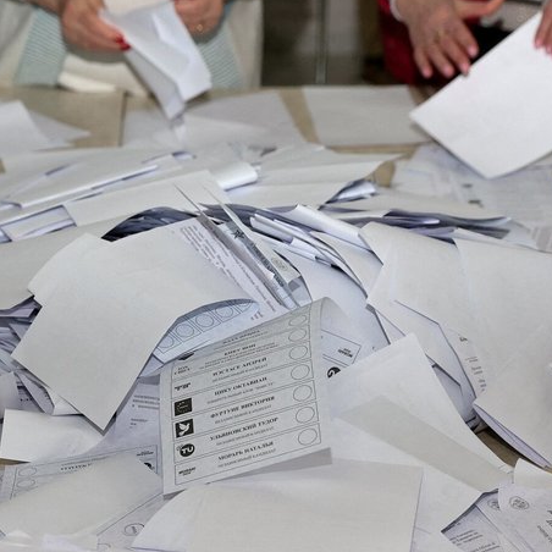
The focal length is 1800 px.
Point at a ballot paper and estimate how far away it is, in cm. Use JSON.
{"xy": [116, 303], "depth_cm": 133.0}
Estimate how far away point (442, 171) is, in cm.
175.8
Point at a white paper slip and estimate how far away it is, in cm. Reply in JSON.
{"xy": [517, 104], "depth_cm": 178.2}
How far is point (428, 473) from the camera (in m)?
1.25
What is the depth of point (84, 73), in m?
2.02
